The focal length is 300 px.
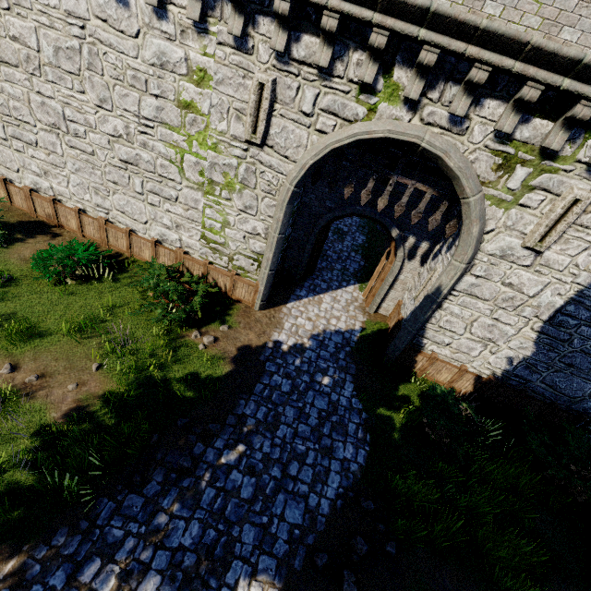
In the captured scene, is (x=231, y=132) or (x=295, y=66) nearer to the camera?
(x=295, y=66)

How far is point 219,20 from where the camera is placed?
644 cm

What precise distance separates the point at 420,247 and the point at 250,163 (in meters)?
6.45

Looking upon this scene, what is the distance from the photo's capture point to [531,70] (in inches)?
207

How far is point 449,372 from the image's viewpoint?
32.3 feet

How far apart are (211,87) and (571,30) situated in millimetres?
7044

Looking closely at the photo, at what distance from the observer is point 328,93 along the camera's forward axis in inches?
261

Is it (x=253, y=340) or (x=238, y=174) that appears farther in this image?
(x=253, y=340)

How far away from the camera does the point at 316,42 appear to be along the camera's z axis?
6.19 meters

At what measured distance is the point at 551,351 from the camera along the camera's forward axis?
8609 millimetres

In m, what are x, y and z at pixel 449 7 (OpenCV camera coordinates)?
(2.62, -4.91, 5.04)

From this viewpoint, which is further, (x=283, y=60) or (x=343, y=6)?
(x=283, y=60)

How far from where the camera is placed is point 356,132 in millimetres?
6684

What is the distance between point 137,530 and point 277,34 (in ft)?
33.1

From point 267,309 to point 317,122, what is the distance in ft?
20.2

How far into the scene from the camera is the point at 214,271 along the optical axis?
1023 centimetres

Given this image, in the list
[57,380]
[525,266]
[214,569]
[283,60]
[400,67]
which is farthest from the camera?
[525,266]

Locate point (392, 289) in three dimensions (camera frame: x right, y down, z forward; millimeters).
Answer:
(3864, -238, 11719)

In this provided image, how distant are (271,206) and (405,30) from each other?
4.71 metres

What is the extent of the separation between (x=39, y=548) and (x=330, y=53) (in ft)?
34.5

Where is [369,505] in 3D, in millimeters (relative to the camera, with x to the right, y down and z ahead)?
(1672, 4724, 6645)

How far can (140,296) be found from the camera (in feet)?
31.4

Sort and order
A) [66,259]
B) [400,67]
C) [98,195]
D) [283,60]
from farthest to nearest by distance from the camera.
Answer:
[98,195]
[66,259]
[283,60]
[400,67]
